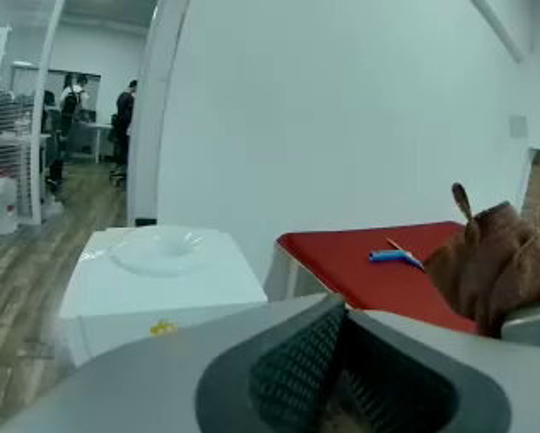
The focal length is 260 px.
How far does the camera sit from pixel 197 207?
772mm

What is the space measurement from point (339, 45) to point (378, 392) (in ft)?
3.07

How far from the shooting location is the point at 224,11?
59.2 centimetres

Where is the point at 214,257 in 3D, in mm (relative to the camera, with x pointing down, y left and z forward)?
(81, 111, 529)

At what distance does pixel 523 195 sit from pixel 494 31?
1.41 metres

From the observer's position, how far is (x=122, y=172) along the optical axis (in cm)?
409.7

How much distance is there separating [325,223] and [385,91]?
0.58 metres

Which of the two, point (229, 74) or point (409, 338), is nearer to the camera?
point (409, 338)

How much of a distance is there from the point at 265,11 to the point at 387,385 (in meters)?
0.85

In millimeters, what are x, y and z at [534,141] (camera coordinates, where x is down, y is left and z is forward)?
(-559, -2058, 1298)

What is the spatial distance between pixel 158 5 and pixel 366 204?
253.2 cm

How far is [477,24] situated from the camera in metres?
0.91

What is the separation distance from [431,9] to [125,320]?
1.48m

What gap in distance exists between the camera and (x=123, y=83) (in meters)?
4.20

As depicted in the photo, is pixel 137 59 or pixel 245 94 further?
pixel 137 59

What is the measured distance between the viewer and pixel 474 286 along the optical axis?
0.393ft

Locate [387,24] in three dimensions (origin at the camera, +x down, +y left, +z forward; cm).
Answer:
(-74.4, -41.6, 76.0)

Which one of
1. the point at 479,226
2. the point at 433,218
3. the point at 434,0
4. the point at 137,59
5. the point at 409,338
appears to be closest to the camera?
the point at 409,338

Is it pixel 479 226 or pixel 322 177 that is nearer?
pixel 479 226

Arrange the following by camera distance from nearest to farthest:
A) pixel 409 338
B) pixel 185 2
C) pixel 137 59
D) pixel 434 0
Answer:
pixel 409 338
pixel 434 0
pixel 185 2
pixel 137 59

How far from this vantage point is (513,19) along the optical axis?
3.082 ft

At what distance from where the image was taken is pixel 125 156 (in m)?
3.93

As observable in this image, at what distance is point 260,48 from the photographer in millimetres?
666
